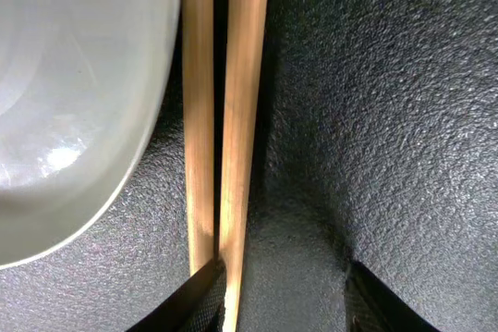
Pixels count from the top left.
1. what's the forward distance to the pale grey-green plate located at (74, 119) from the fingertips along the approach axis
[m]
0.006 m
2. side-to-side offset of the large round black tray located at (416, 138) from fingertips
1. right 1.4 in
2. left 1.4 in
1. right 1.4 in
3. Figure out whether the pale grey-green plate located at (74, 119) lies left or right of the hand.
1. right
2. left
2. left
